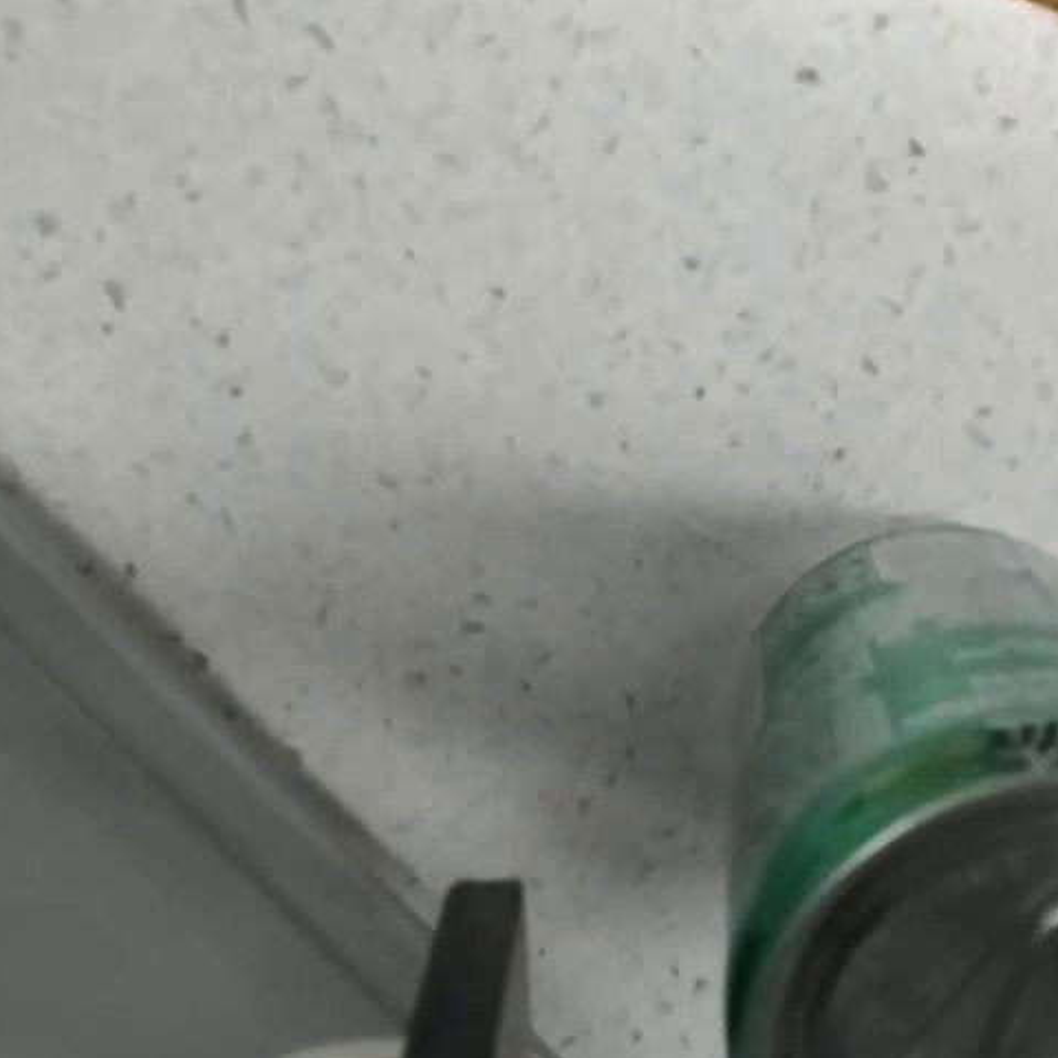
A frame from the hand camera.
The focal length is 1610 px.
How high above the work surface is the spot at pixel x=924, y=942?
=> about 103 millimetres
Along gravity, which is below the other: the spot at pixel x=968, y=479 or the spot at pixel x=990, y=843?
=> the spot at pixel x=968, y=479
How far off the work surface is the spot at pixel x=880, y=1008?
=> about 103 millimetres
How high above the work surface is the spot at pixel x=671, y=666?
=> about 0 millimetres
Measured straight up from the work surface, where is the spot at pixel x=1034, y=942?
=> about 103 millimetres
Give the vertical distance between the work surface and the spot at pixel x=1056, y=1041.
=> about 103 millimetres
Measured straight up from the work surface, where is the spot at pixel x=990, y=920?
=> about 103 millimetres
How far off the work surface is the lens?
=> about 222 millimetres
